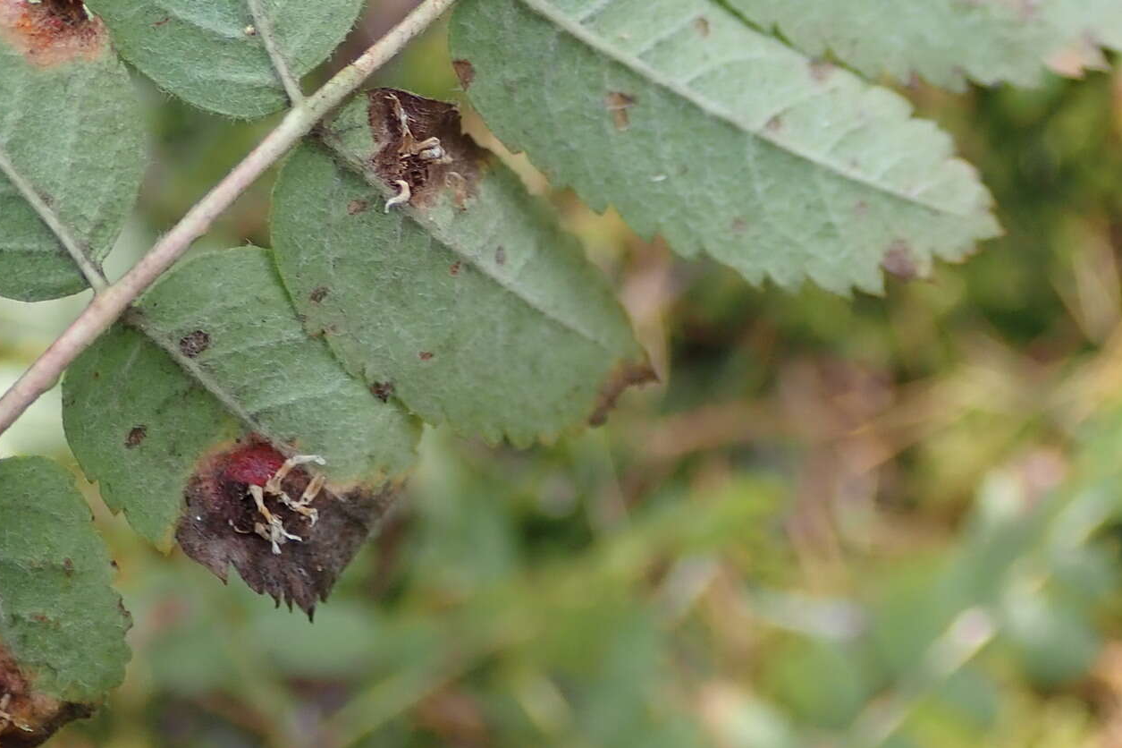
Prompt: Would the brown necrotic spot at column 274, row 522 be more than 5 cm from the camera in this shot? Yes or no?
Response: Yes

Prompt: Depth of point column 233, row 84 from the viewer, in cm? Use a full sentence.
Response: The estimated depth of point column 233, row 84 from the camera is 11.2 cm.

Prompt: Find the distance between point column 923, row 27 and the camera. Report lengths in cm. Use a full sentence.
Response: Judging by eye, point column 923, row 27 is 12.4 cm from the camera.

